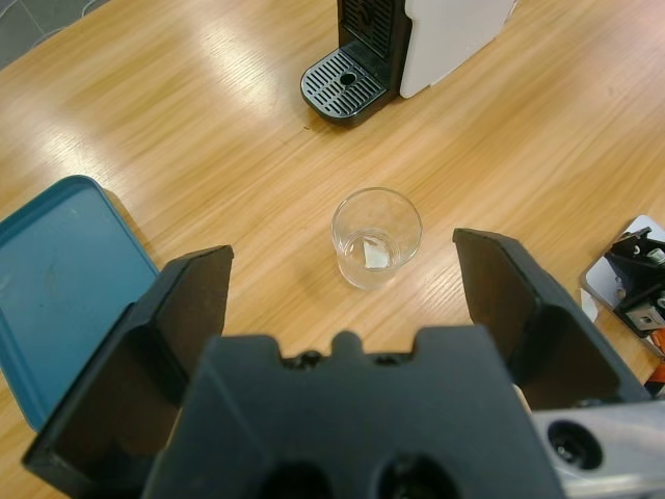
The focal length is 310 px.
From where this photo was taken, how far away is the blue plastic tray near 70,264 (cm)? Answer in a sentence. From the viewpoint of this photo, the blue plastic tray near 70,264 is 32.2 centimetres away.
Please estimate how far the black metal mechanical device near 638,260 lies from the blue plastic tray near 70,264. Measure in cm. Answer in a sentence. Going straight from the black metal mechanical device near 638,260 to the blue plastic tray near 70,264 covers 56.9 centimetres.
